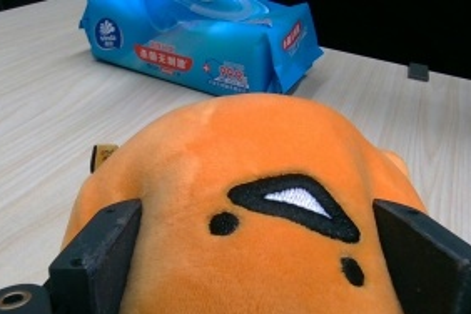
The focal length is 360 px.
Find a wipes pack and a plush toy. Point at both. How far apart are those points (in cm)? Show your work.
Wipes pack: at (224, 45), depth: about 29.0 cm
Plush toy: at (261, 313), depth: about 7.0 cm
Difference in the image plane: about 14.6 cm
Depth difference = 29.0 - 7.0 = 22.0 cm
Total distance = sqrt(difference in the image plane^2 + depth difference^2) = sqrt(14.6^2 + 22.0^2) = 26.4 cm
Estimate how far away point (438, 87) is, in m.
0.381
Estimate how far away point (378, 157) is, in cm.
12.3
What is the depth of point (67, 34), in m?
0.425
